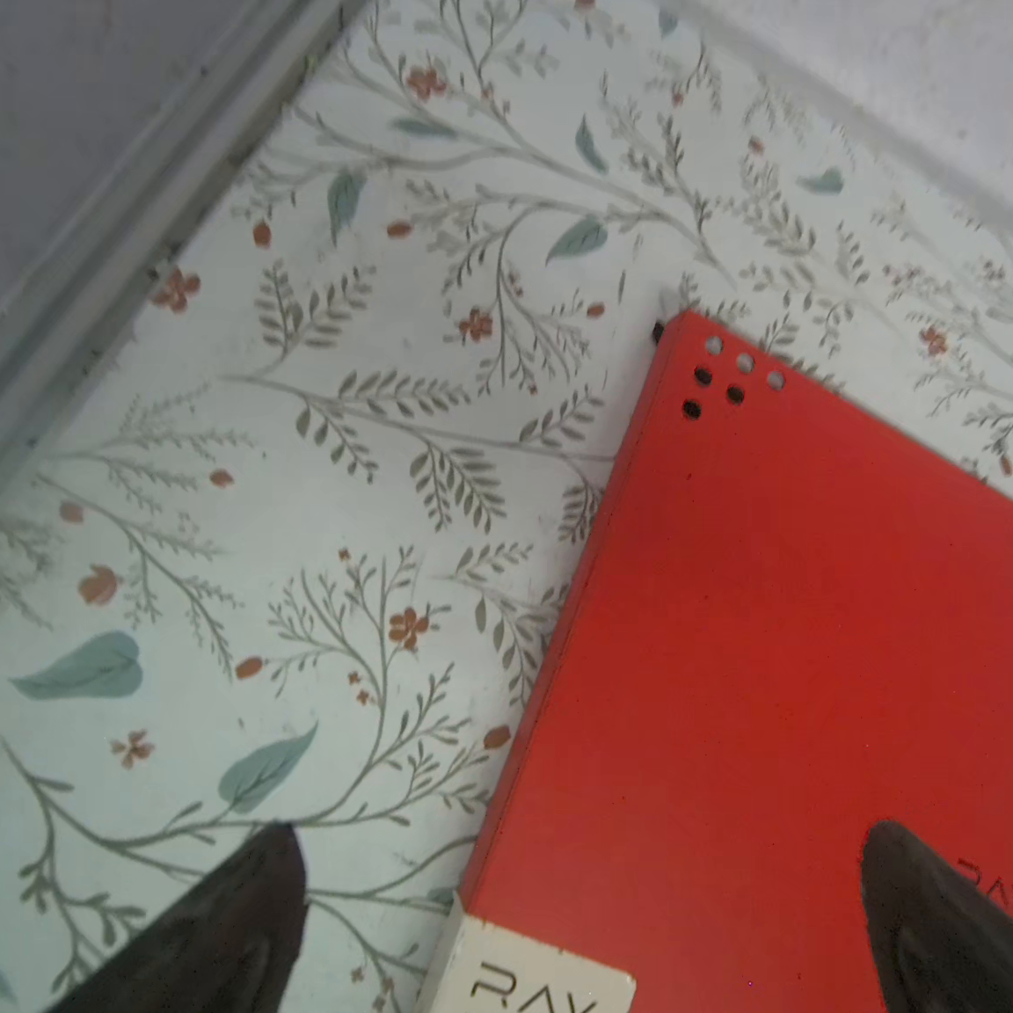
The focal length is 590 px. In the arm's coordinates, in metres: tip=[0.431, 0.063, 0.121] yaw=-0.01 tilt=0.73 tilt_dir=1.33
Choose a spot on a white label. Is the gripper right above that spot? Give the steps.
White label: pixel (512, 996)
Spot straight below the gripper: (520, 770)
Error right in the picture ≈ 0.000 m
Error up in the picture ≈ -0.061 m
Picture right, in the arm's axes = (cos(yaw), sin(yaw)) = (cos(-0.01), sin(-0.01)) = (1.000, -0.010)
Picture up, in the arm's axes = (-sin(yaw), cos(yaw)) = (0.010, 1.000)
Move = error right × picture right + error up × picture up = 0.000 × (1.000, -0.010) + (-0.061) × (0.010, 1.000) = (-0.001, -0.061) m
New position = tip + move = (0.431, 0.063) + (-0.001, -0.061) = (0.430, 0.002) m
Length of the move = √((-0.001)² + (-0.061)²) = 0.061 m
Lined up (within 0.02 m)? 0.061 ≥ 0.02, so no
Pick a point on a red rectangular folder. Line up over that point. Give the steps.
Red rectangular folder: pixel (823, 659)
Spot straight below the gripper: (520, 770)
Error right in the picture ≈ 0.120 m
Error up in the picture ≈ 0.032 m
Picture right, in the arm's axes = (cos(yaw), sin(yaw)) = (cos(-0.01), sin(-0.01)) = (1.000, -0.010)
Picture up, in the arm's axes = (-sin(yaw), cos(yaw)) = (0.010, 1.000)
Move = error right × picture right + error up × picture up = 0.120 × (1.000, -0.010) + 0.032 × (0.010, 1.000) = (0.120, 0.031) m
New position = tip + move = (0.431, 0.063) + (0.120, 0.031) = (0.551, 0.094) m
Length of the move = √(0.120² + 0.031²) = 0.124 m
Lined up before moving (within 0.02 m)? 0.124 ≥ 0.02, so no
